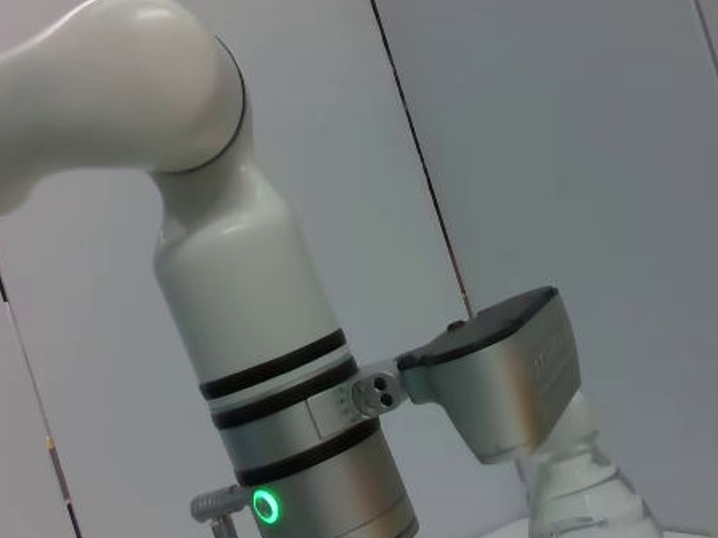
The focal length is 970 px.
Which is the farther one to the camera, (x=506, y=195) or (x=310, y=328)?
(x=506, y=195)

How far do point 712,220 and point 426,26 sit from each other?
14.59 inches

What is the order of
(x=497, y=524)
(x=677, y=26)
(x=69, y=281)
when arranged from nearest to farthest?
(x=677, y=26), (x=69, y=281), (x=497, y=524)

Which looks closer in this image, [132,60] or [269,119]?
[132,60]

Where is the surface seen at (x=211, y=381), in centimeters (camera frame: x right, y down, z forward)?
(-5.6, 4.3, 37.4)

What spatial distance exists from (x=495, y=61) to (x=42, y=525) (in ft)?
1.758

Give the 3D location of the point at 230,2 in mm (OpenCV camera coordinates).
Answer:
(-120, -251, 932)

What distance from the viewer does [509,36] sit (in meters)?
0.795

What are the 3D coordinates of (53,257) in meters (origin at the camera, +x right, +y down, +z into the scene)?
(-0.256, -0.009, 0.846)

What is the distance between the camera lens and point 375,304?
3.088 ft

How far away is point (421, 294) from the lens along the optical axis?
96.1 centimetres

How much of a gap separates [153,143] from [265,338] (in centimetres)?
8.1

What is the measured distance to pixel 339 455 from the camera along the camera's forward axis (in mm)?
365

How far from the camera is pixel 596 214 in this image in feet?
2.475

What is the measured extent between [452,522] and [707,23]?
536 mm

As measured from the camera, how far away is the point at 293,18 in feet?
3.126

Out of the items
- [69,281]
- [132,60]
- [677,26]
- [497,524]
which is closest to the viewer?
[132,60]

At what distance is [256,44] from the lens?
0.936 m

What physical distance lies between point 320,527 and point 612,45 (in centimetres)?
45.8

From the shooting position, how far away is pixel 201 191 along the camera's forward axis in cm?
37.6

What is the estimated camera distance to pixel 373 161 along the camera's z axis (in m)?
0.962

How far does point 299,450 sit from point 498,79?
53.5 centimetres

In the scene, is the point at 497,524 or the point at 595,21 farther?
the point at 497,524
